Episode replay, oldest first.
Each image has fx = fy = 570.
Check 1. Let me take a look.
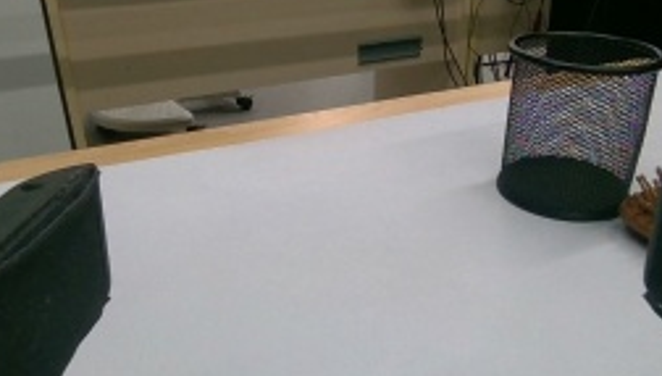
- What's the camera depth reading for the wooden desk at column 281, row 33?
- About 5 feet.
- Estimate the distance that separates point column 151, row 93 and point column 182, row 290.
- About 4 feet.
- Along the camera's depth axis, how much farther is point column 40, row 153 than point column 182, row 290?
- About 4 feet.
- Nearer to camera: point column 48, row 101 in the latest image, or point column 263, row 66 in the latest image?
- Point column 48, row 101 in the latest image.
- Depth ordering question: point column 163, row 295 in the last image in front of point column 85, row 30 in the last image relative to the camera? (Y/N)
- Y.
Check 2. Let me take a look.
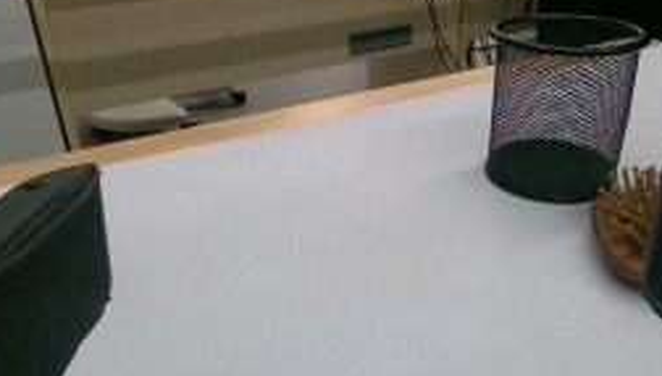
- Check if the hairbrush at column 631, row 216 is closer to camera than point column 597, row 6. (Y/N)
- Y.
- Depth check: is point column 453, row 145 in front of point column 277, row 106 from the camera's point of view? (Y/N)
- Y.
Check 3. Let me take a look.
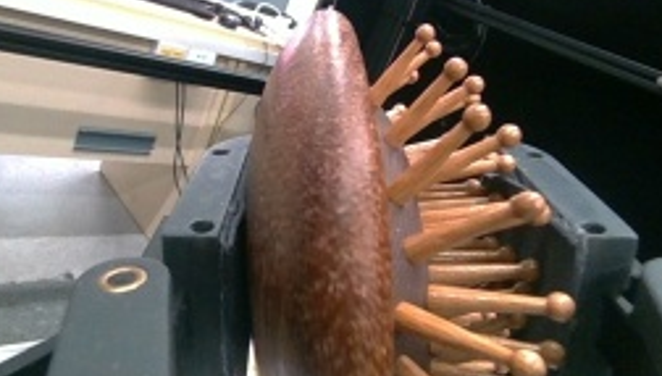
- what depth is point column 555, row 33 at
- About 4 feet.
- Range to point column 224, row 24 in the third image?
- About 5 feet.
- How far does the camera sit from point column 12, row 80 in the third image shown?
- About 4 feet.
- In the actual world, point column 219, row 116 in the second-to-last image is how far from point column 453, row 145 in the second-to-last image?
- About 6 feet.
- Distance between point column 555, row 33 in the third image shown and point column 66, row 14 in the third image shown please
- About 3 feet.
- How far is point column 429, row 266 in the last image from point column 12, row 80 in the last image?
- About 4 feet.
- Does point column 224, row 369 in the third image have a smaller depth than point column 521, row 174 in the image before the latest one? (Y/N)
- Y.
